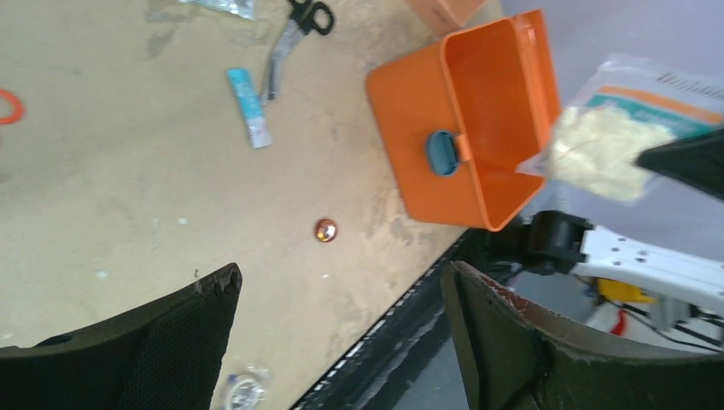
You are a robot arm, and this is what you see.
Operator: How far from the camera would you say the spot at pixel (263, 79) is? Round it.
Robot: 37 cm
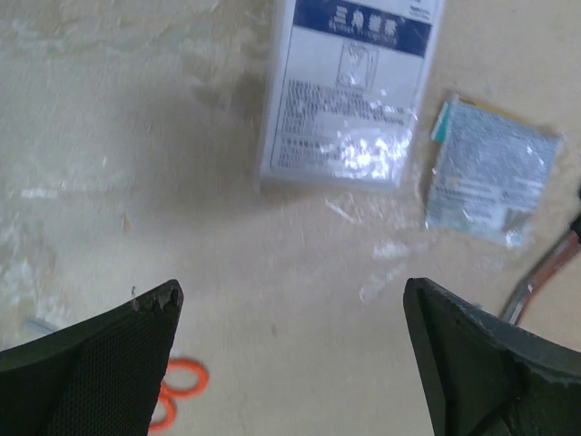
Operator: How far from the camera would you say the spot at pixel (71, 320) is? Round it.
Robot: 19 cm
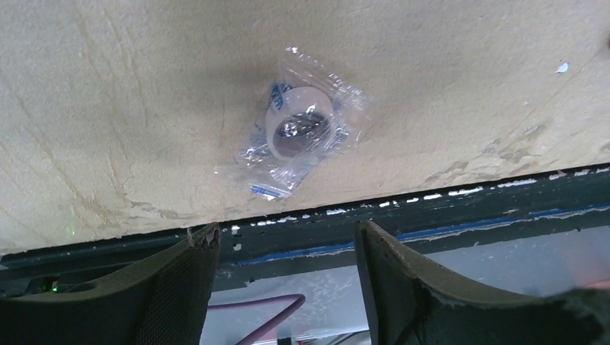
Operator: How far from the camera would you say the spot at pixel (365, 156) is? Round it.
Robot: 18 cm
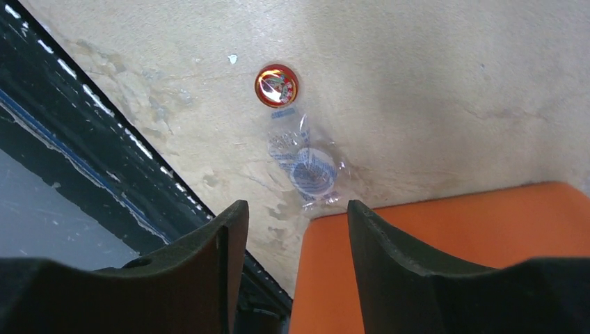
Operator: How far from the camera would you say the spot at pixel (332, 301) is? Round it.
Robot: 20 cm
